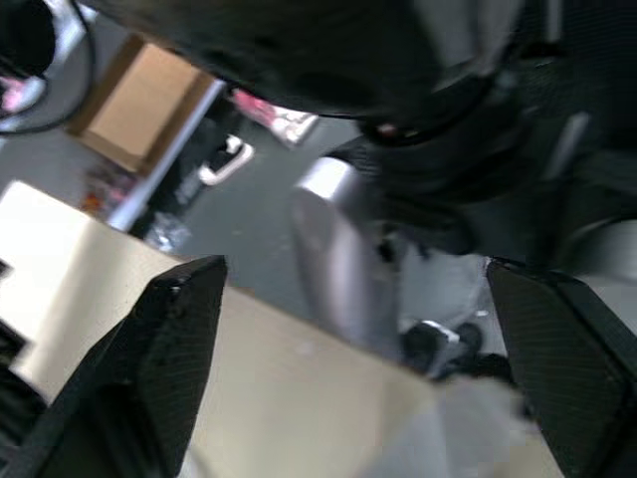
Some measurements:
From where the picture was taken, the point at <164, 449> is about 6.4 centimetres away.
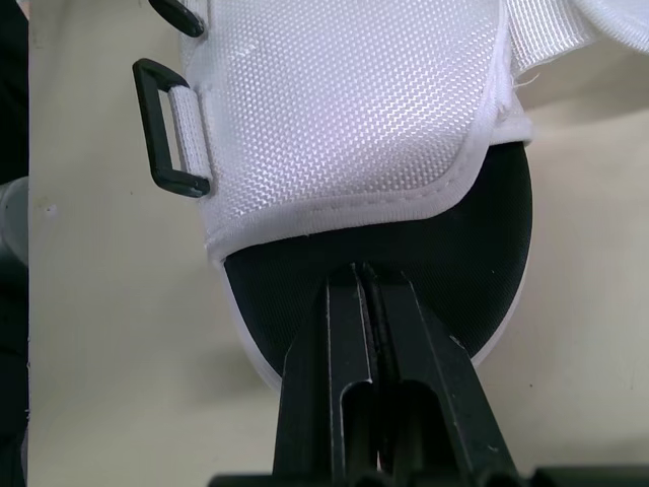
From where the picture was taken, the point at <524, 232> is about 10.9 centimetres away.
